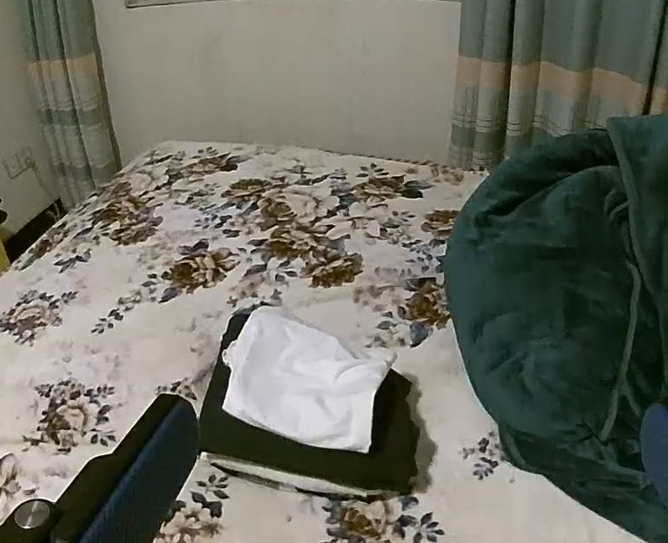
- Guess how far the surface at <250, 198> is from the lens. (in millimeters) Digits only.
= 1580
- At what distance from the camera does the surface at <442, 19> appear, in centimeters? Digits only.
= 163.3
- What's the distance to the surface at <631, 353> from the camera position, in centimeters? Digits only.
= 81.7
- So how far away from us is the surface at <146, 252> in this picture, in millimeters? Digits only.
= 1395
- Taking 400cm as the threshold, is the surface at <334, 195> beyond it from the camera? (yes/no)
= No.
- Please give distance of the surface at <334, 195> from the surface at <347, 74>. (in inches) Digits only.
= 22.7
